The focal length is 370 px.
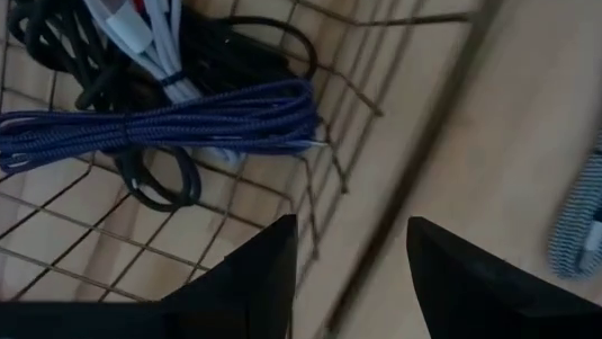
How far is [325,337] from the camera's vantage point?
0.244 meters

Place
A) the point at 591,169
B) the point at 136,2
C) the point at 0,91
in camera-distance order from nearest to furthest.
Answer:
the point at 136,2, the point at 591,169, the point at 0,91

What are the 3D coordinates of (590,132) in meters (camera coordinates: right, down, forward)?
(0.150, -0.019, 0.178)

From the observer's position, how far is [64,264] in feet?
0.835

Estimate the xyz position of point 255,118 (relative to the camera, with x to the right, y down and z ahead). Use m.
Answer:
(-0.019, -0.022, 0.160)

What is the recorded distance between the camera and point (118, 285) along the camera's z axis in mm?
254

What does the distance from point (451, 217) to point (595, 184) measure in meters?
0.074

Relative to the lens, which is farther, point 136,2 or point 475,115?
point 475,115

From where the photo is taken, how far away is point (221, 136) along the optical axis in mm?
164

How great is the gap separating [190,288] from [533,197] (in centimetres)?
19.7

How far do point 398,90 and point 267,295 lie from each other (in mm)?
145

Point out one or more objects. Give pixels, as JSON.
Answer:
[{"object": "purple cable", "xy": [154, 124]}]

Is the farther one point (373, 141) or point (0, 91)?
point (0, 91)

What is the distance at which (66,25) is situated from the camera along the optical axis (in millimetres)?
167

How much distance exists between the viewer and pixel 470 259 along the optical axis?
0.242 ft

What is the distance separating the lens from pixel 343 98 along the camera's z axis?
191mm

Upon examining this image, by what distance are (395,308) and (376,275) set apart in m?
0.028

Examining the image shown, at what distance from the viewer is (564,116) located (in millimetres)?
178
